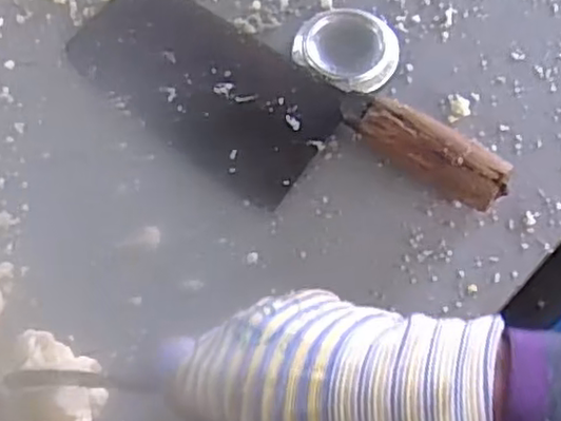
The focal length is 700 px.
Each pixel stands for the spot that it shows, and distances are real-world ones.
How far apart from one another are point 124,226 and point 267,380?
0.16 meters

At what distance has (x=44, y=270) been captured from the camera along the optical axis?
37.6 cm

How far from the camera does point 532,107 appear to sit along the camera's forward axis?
1.352ft

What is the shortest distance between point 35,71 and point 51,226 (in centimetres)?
10.6

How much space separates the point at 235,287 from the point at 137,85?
5.50 inches

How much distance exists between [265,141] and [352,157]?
50 mm

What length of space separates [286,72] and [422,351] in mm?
212

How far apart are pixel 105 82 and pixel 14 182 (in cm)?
8.1

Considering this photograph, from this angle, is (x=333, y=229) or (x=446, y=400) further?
(x=333, y=229)

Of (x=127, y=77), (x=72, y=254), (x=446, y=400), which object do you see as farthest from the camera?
(x=127, y=77)

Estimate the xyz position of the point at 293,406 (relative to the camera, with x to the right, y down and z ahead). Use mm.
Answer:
(5, 70, 251)

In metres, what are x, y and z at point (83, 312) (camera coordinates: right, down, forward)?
(-0.103, 0.054, 0.365)

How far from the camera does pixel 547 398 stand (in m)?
0.23

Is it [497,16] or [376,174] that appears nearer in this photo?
[376,174]

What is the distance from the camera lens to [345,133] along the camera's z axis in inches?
15.58

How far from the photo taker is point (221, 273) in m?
0.37

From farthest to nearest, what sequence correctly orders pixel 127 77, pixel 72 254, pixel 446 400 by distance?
1. pixel 127 77
2. pixel 72 254
3. pixel 446 400

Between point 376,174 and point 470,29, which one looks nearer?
point 376,174

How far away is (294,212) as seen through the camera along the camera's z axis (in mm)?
385

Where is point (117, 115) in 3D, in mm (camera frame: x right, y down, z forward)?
(-97, -56, 412)

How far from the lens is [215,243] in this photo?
377 mm

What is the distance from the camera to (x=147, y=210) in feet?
1.28

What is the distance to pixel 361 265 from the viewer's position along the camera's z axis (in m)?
0.38
